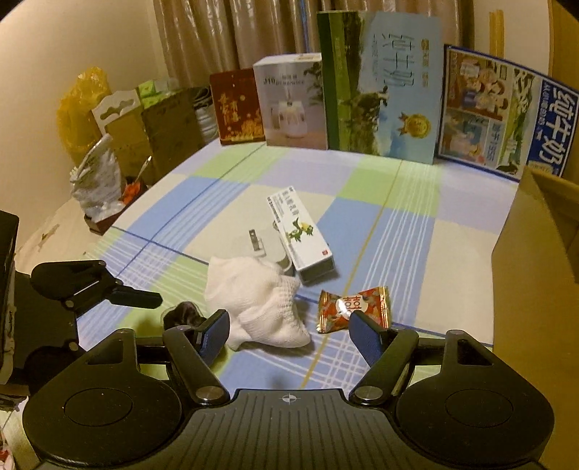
Estimate how far from the lens the scrunchie at (183, 313) is.
In this image, the depth of the scrunchie at (183, 313) is roughly 22.5 centimeters.
Along the viewing direction, how far away is the point at (193, 112)?
Relative to the camera, the point at (193, 112) sits at a depth of 119.7 centimeters.
Find the real distance, not the image one, between the point at (279, 76) and the point at (456, 104).
The 3D distance between the point at (279, 76) and the point at (456, 104) comes to 31.8 centimeters.
how far away is the white cloth at (261, 300) from the scrunchie at (183, 313)
Between the scrunchie at (183, 313) and the white cloth at (261, 300), the distance is 7.3 centimeters.
what's the real distance the point at (474, 220) to the point at (410, 159)
The point at (474, 220) and the point at (410, 159) sit about 17.7 centimeters from each other.
Distance, the point at (161, 148) to the point at (193, 112)?
The point at (161, 148) and the point at (193, 112) are 31.6 centimeters apart.
For this photo, is the point at (474, 220) or the white cloth at (261, 300) closer to the camera?
Looking at the point at (474, 220) and the white cloth at (261, 300), the camera sits closer to the white cloth at (261, 300).
Where along the depth axis is the point at (161, 148), counting from the camera?
In camera coordinates, the point at (161, 148) has a depth of 103.3 centimeters.
